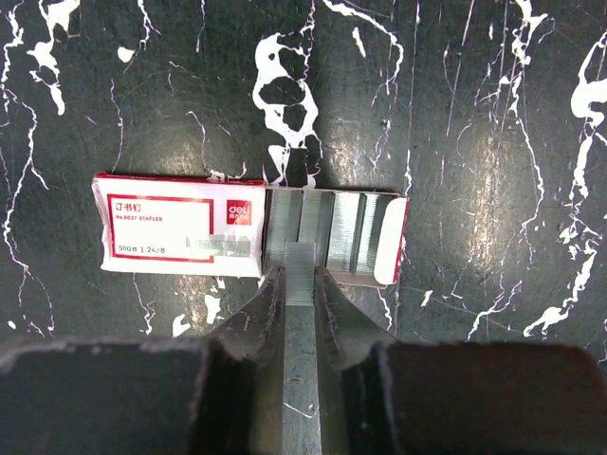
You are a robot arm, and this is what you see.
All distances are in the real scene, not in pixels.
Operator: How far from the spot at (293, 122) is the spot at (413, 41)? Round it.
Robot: 2 inches
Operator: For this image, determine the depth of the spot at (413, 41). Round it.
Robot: 6 inches
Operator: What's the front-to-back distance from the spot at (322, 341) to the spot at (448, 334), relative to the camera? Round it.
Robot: 4 inches
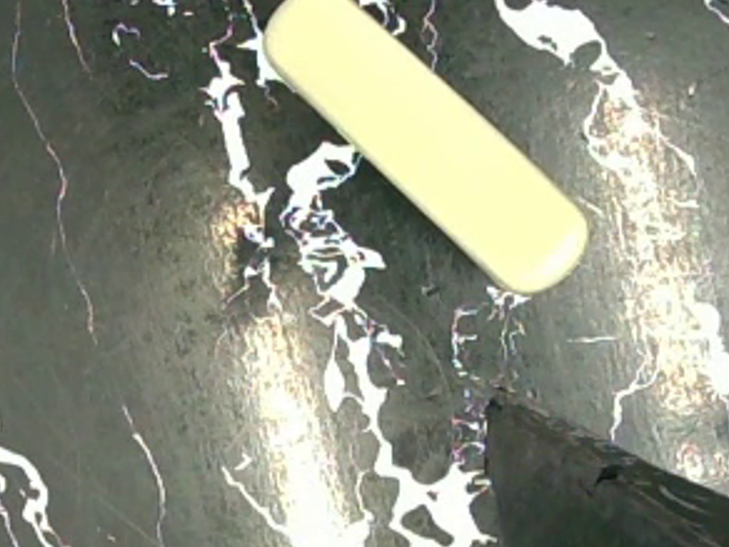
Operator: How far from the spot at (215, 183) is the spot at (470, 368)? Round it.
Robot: 4 inches
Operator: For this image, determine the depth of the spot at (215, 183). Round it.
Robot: 12 inches
